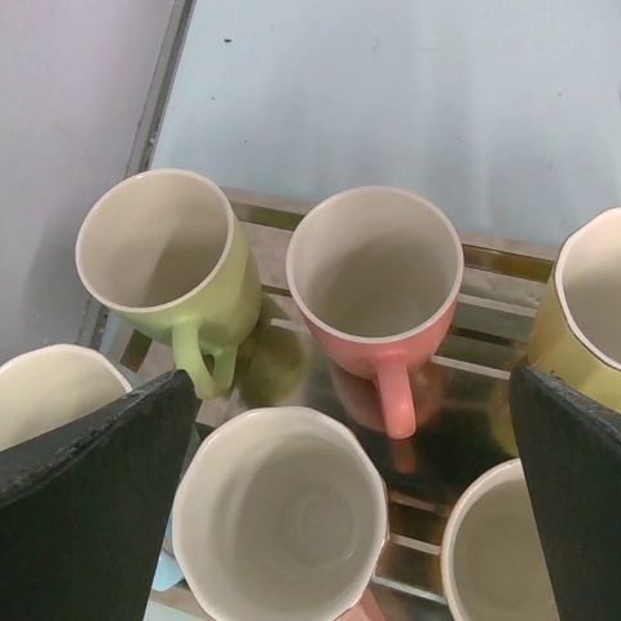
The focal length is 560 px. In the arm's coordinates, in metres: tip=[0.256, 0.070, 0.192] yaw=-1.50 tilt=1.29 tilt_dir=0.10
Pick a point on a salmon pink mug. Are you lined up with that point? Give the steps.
Salmon pink mug: pixel (375, 259)
Going straight down, the gripper lands at: (388, 475)
Gap right in the picture ≈ -0.001 m
Gap up in the picture ≈ 0.110 m
Picture right, in the arm's axes = (cos(yaw), sin(yaw)) = (cos(-1.50), sin(-1.50)) = (0.071, -0.997)
Picture up, in the arm's axes = (-sin(yaw), cos(yaw)) = (0.997, 0.071)
Move = gap right * picture right + gap up * picture up = -0.001 * (0.071, -0.997) + 0.110 * (0.997, 0.071) = (0.110, 0.009) m
New position = tip + move = (0.256, 0.070) + (0.110, 0.009) = (0.366, 0.079) m
Length of the move = sqrt(0.110^2 + 0.009^2) = 0.110 m
Lined up (within 0.02 m)? 0.110 >= 0.02, so no
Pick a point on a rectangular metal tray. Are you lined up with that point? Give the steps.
Rectangular metal tray: pixel (428, 465)
Going straight down, the gripper lands at: (388, 475)
Gap right in the picture ≈ 0.023 m
Gap up in the picture ≈ 0.005 m
Picture right, in the arm's axes = (cos(yaw), sin(yaw)) = (cos(-1.50), sin(-1.50)) = (0.071, -0.997)
Picture up, in the arm's axes = (-sin(yaw), cos(yaw)) = (0.997, 0.071)
Move = gap right * picture right + gap up * picture up = 0.023 * (0.071, -0.997) + 0.005 * (0.997, 0.071) = (0.007, -0.023) m
New position = tip + move = (0.256, 0.070) + (0.007, -0.023) = (0.263, 0.047) m
Length of the move = sqrt(0.007^2 + (-0.023)^2) = 0.024 m
Lined up (within 0.02 m)? 0.024 >= 0.02, so no
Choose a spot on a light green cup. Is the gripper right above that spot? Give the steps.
Light green cup: pixel (166, 261)
Going straight down, the gripper lands at: (388, 475)
Gap right in the picture ≈ -0.127 m
Gap up in the picture ≈ 0.118 m
Picture right, in the arm's axes = (cos(yaw), sin(yaw)) = (cos(-1.50), sin(-1.50)) = (0.071, -0.997)
Picture up, in the arm's axes = (-sin(yaw), cos(yaw)) = (0.997, 0.071)
Move = gap right * picture right + gap up * picture up = -0.127 * (0.071, -0.997) + 0.118 * (0.997, 0.071) = (0.109, 0.135) m
New position = tip + move = (0.256, 0.070) + (0.109, 0.135) = (0.365, 0.205) m
Length of the move = sqrt(0.109^2 + 0.135^2) = 0.174 m
Lined up (within 0.02 m)? 0.174 >= 0.02, so no
